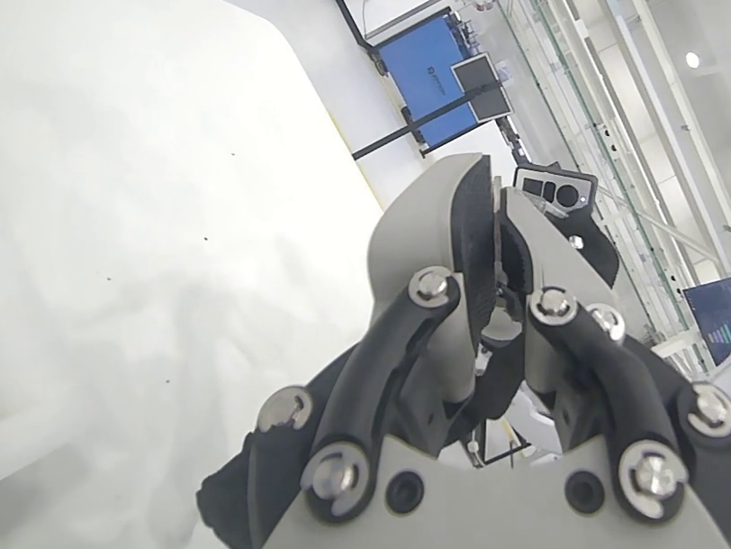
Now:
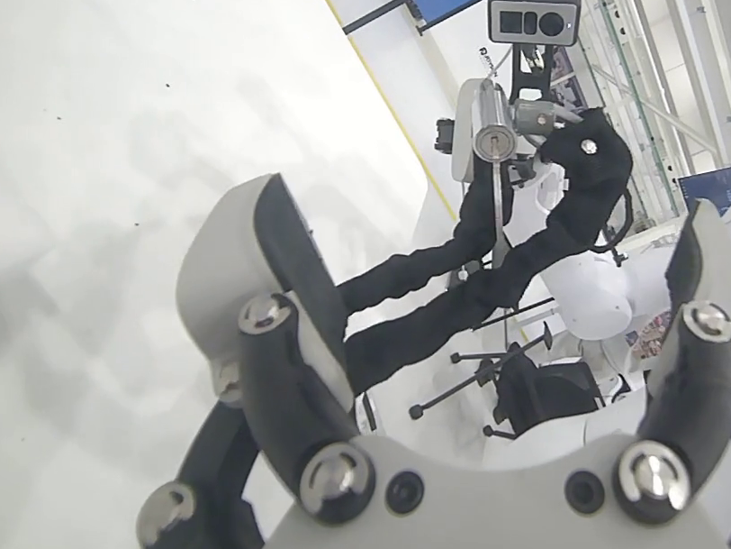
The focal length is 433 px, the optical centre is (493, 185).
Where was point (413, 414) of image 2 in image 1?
out of view
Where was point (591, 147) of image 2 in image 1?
moved
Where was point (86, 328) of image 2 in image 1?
[112, 497]
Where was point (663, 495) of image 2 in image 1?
on the gripper
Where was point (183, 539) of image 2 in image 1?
on the gripper
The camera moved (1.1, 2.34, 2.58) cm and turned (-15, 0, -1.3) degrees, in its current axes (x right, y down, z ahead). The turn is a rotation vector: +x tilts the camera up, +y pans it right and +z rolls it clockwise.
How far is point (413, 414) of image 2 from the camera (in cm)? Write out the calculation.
Match in image 1: out of view, so can't triangulate
Depth ~ 164.7 cm
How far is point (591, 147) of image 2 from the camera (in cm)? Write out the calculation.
Match in image 1: it moved, so can't triangulate
Depth ~ 21.0 cm
